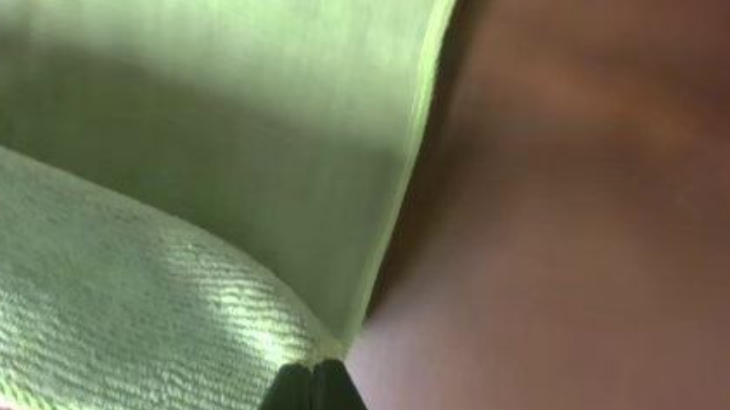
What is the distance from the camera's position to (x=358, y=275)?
191mm

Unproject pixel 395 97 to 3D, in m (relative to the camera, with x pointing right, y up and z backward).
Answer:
(0.009, 0.035, -0.183)

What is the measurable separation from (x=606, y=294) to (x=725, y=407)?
0.05 metres

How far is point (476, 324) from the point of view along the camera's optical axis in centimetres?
18.8

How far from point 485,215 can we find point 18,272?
0.14 m

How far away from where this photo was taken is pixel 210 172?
0.19m

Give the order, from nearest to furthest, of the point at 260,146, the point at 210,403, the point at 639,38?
the point at 210,403 < the point at 639,38 < the point at 260,146

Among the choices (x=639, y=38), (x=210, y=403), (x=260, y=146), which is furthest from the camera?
(x=260, y=146)

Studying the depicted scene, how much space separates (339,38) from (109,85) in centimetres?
8.8

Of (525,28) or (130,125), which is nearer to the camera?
(525,28)

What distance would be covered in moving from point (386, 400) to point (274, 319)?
0.09 metres

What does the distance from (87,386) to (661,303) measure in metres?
0.16

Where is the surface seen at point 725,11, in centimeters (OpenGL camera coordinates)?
(9.8, 5.3, -16.5)

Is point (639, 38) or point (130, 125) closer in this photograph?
point (639, 38)

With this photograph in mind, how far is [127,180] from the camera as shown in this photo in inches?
7.82

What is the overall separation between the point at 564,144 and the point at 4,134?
20.5 cm

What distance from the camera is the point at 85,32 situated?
0.648ft

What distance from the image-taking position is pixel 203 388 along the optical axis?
0.12 metres

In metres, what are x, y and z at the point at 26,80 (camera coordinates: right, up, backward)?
(-0.132, 0.049, -0.204)

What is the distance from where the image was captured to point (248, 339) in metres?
0.12

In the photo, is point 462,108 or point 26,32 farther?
point 26,32

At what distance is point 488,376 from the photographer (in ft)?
0.62

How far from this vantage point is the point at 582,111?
175 mm
